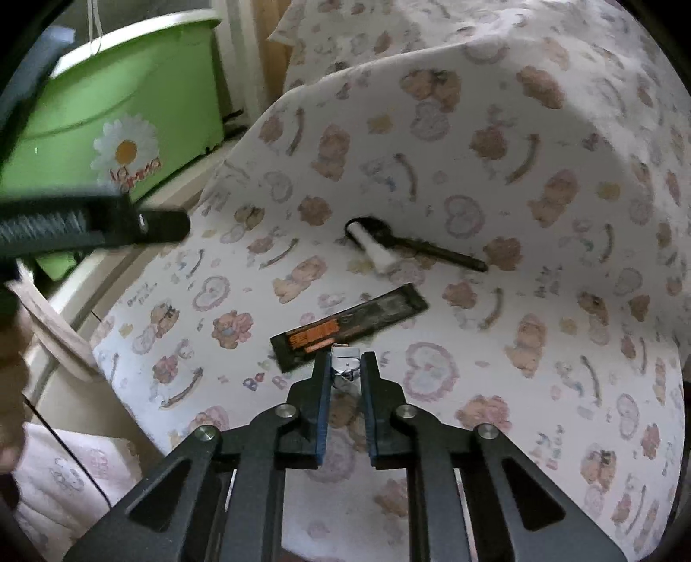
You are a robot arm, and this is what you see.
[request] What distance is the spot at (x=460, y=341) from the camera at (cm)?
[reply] Around 15.1 centimetres.
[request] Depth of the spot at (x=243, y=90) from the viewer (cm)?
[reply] 35.8 centimetres.
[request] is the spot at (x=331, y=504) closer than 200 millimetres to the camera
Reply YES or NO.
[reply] YES.
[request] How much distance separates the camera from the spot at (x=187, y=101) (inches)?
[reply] That's 11.2 inches.
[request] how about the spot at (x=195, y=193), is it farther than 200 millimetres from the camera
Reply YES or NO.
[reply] YES.
